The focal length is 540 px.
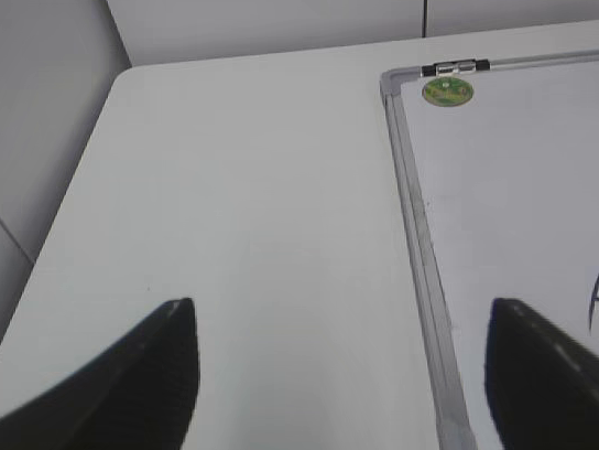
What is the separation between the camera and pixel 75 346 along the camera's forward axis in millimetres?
444

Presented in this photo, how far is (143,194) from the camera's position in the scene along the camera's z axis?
21.84 inches

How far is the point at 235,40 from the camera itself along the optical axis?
721mm

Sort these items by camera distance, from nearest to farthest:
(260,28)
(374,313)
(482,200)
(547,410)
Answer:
(547,410) < (374,313) < (482,200) < (260,28)

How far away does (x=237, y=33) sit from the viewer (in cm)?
71.4

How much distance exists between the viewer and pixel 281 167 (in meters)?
0.56

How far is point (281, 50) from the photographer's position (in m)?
0.73

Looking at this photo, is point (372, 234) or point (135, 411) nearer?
point (135, 411)

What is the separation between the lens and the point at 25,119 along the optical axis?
21.27 inches

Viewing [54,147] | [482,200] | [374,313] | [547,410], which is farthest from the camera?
[54,147]

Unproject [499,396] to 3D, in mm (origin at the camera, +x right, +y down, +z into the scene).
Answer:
(40, 34, 110)

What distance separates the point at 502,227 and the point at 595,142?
0.15 meters

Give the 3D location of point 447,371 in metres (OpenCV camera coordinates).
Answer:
(0.104, 0.102, 0.385)

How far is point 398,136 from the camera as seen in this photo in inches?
21.89

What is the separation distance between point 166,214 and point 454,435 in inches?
12.70

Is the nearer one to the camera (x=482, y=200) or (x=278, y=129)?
(x=482, y=200)

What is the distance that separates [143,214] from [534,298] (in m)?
0.36

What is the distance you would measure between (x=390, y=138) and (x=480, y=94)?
0.389ft

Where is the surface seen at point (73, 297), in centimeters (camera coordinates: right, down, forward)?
(-19.3, 6.1, 47.9)

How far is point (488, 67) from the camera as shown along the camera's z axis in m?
0.61

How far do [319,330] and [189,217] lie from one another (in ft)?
0.59

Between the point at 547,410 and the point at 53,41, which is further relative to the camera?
the point at 53,41

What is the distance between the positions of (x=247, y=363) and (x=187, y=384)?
0.31 meters
